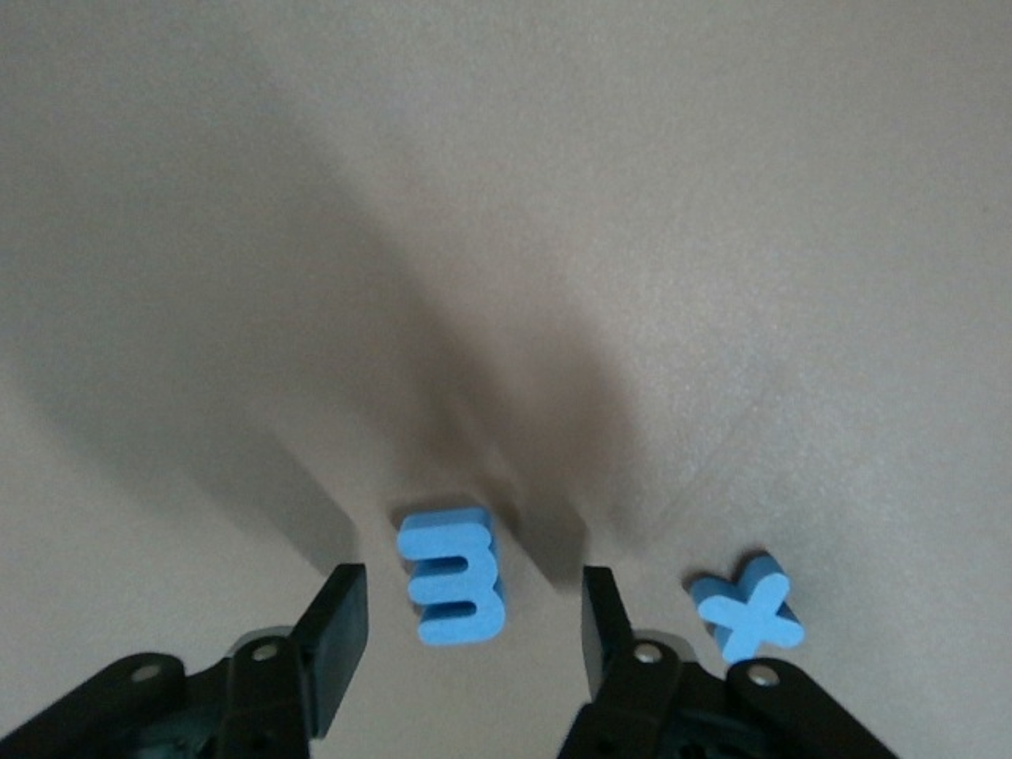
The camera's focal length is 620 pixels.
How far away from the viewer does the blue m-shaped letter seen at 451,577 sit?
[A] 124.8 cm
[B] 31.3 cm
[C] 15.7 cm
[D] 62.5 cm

C

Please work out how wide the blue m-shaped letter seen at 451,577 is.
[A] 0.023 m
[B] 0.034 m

A

